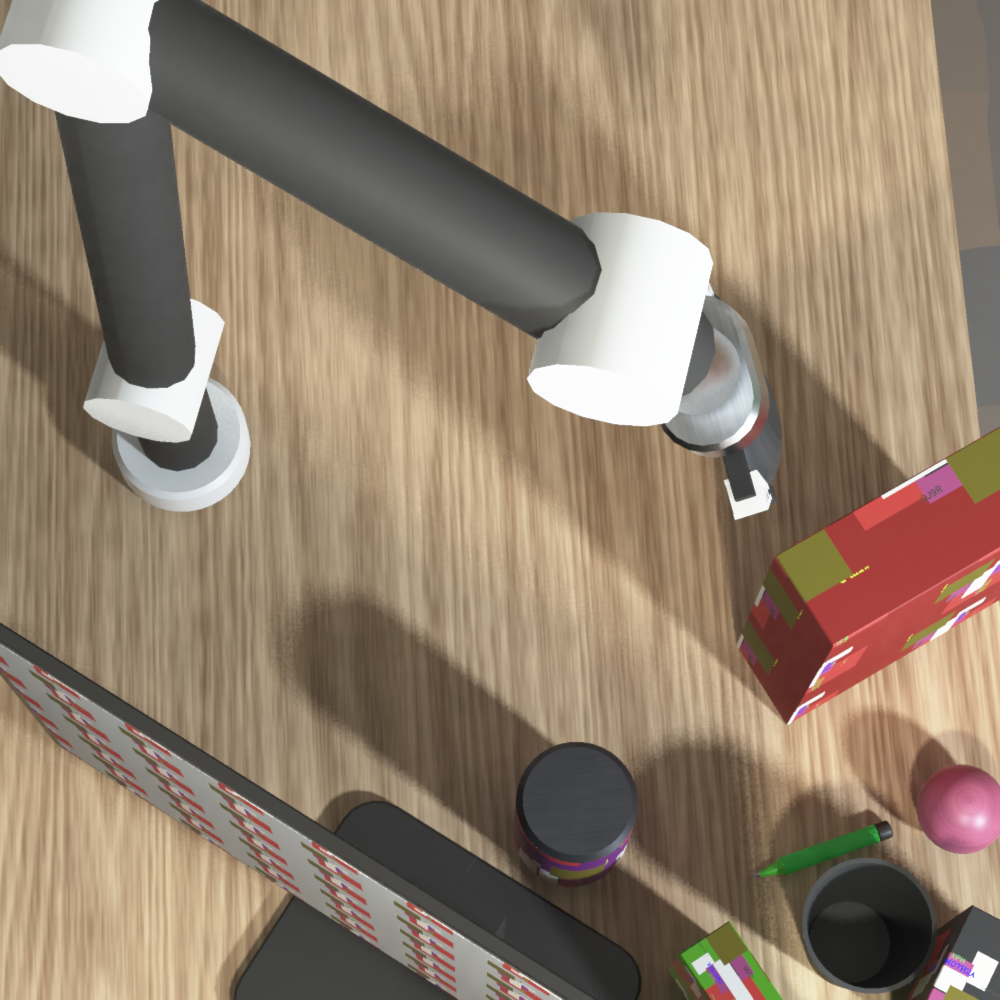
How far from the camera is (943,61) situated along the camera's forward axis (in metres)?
2.749

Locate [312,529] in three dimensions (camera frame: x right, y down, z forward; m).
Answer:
(-0.125, 0.020, 1.675)

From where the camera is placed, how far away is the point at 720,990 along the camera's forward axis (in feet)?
4.919

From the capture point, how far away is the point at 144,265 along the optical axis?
4.269 ft

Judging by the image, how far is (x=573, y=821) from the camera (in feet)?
4.951

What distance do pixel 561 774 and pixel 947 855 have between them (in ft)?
0.909

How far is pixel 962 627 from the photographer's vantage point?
1.660 metres

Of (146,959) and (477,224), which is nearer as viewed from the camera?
(477,224)

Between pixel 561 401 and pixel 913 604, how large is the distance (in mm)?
399

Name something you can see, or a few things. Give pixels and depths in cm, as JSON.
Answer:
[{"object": "box", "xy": [878, 582], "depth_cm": 143.8}, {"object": "ball", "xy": [960, 809], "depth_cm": 156.8}]

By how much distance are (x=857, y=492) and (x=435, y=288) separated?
1.050 feet

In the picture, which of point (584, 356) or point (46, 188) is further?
point (46, 188)

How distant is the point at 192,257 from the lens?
173.0cm

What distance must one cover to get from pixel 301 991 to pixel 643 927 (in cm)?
22.1

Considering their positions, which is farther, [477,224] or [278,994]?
[278,994]

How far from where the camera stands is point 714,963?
4.934 feet

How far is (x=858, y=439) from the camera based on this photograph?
169.7cm

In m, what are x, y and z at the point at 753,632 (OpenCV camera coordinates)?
(0.161, 0.084, 1.590)
